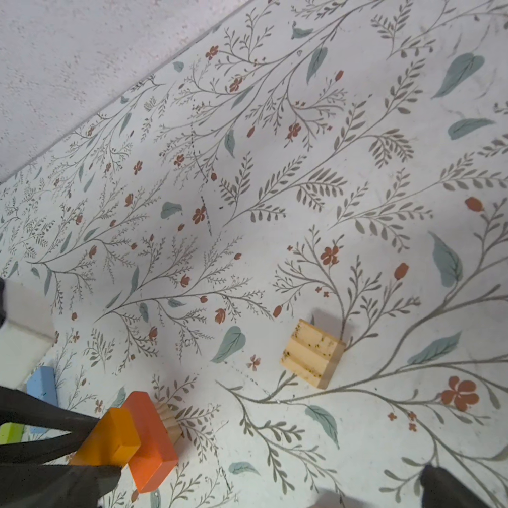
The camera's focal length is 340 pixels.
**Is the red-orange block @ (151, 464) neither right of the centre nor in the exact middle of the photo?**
yes

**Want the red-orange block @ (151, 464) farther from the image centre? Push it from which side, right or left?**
right

